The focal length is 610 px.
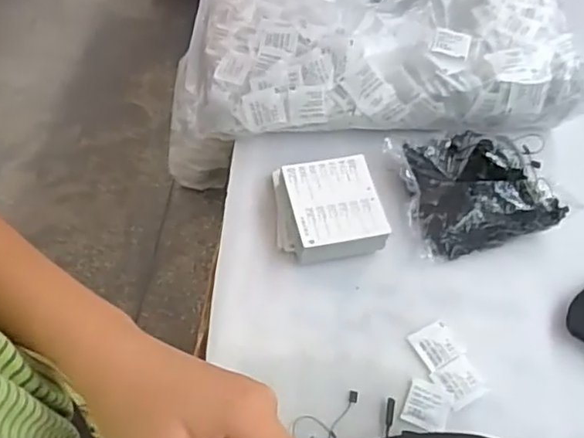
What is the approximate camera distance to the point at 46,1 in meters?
2.157

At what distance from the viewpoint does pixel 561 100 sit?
0.698 m

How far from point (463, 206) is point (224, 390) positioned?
0.428 metres

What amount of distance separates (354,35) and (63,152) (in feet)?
4.162

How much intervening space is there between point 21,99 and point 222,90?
1.371 meters

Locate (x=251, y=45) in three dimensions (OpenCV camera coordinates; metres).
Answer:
(-0.047, -0.200, 0.699)

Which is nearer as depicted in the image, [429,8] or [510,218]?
[510,218]

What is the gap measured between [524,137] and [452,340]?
28.5 cm

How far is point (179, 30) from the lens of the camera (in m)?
2.022

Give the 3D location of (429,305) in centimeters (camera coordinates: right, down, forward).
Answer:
(13.8, 8.7, 62.1)

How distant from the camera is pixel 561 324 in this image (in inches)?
24.43

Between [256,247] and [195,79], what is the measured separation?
219 mm

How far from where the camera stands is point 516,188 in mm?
637

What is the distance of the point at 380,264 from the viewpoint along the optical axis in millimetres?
637

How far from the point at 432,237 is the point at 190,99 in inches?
12.24

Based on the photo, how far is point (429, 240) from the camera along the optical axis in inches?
25.60

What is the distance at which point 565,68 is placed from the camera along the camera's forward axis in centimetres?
69.5

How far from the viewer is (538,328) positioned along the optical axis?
2.019 ft

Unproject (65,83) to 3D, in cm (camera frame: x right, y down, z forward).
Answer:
(-69.2, -41.6, 183.3)
